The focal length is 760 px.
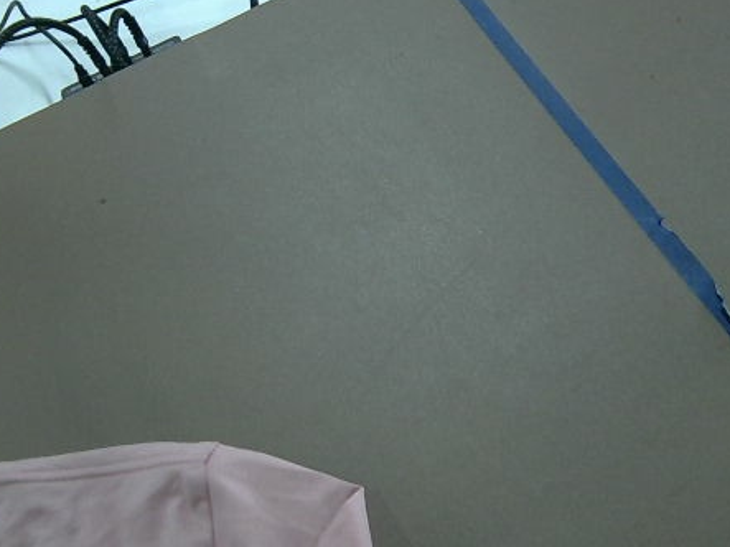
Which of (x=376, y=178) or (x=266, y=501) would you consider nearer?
(x=266, y=501)

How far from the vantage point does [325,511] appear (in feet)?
0.93

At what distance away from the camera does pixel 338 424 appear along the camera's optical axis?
304 millimetres

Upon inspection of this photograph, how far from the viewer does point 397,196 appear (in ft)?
1.16

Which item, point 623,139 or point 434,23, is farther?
point 434,23

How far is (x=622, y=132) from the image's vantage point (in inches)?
13.96

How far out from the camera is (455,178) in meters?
0.35

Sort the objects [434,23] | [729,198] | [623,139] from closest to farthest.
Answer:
1. [729,198]
2. [623,139]
3. [434,23]

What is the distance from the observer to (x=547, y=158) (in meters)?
0.35

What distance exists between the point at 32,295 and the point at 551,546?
25.5cm

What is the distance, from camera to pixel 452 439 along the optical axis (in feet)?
0.97

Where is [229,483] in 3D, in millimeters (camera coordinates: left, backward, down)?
(53, -295, 83)

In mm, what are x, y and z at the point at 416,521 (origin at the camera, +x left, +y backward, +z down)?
(-19, -281, 93)

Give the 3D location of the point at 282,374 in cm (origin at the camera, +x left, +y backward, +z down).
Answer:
(3.5, -31.8, 4.3)

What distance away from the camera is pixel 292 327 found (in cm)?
32.9

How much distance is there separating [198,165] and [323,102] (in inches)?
2.77

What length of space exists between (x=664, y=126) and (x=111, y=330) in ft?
0.88

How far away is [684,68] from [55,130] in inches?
12.56

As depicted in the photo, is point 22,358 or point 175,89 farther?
point 175,89

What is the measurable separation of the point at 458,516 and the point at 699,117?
0.694ft

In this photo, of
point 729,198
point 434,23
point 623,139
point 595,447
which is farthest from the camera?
point 434,23

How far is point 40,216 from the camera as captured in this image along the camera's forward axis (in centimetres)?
37.9

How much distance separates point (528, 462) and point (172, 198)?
209 mm
